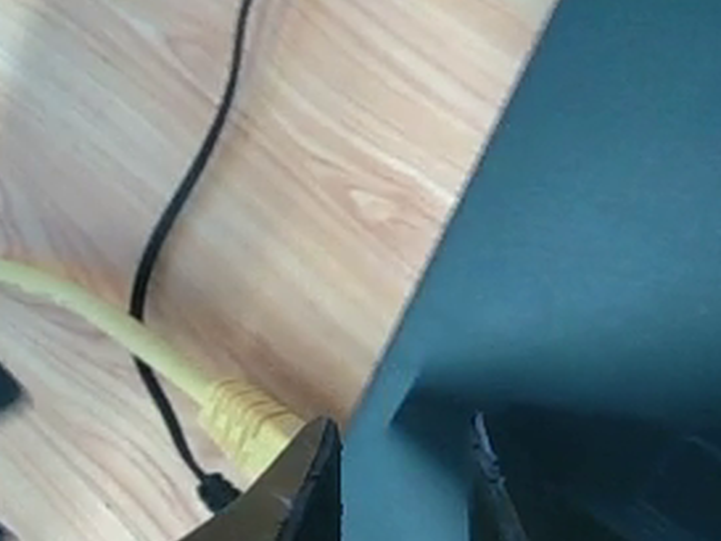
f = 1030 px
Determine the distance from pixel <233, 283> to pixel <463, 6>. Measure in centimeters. 7.2 cm
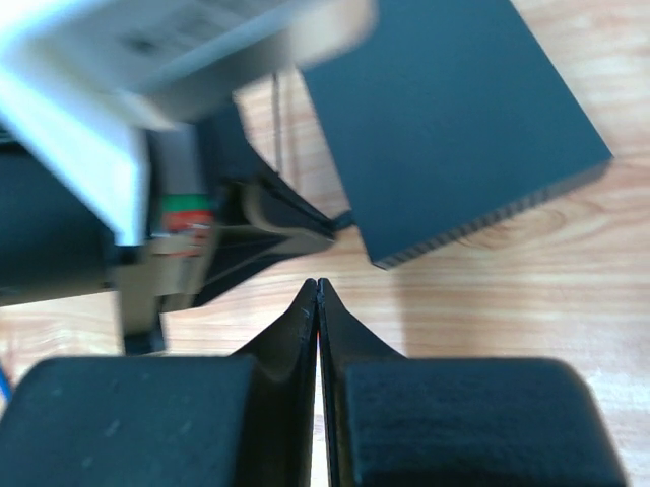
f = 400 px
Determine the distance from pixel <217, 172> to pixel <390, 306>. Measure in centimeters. 12.5 cm
